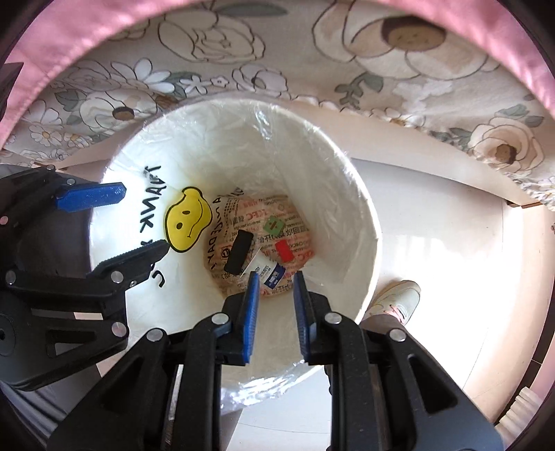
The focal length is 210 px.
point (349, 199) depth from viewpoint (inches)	5
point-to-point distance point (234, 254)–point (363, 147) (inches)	12
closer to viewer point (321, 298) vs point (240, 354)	point (240, 354)
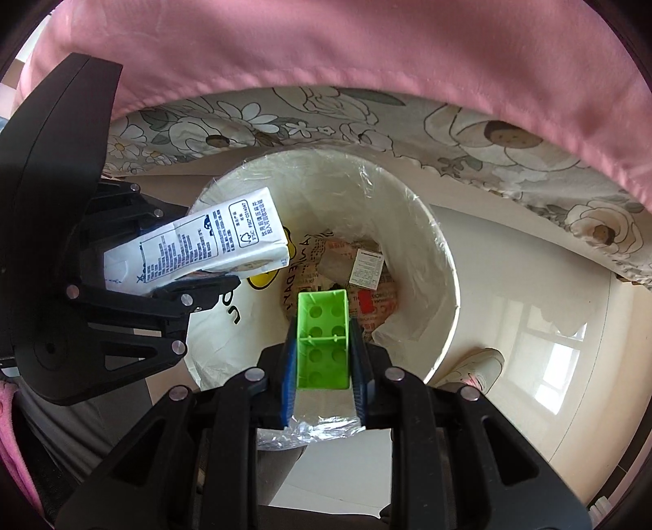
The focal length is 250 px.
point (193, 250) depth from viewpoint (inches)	5
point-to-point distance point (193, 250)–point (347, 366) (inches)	4
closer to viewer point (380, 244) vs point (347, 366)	point (347, 366)
